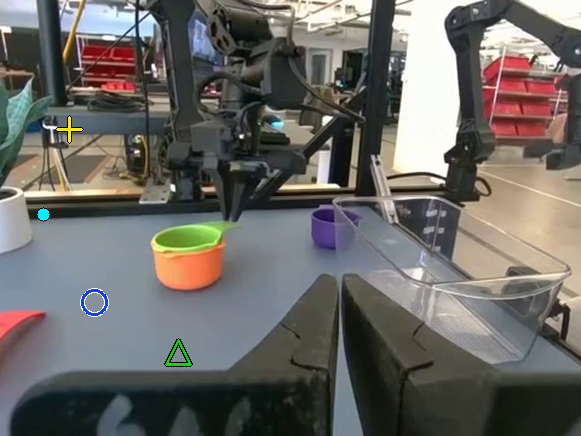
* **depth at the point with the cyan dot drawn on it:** 26.7 inches.
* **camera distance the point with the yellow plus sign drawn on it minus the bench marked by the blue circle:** 22.8 inches.
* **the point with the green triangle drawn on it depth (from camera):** 14.3 inches.
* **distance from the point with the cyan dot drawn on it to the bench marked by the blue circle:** 13.1 inches.
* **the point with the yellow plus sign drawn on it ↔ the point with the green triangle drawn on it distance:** 34.4 inches.
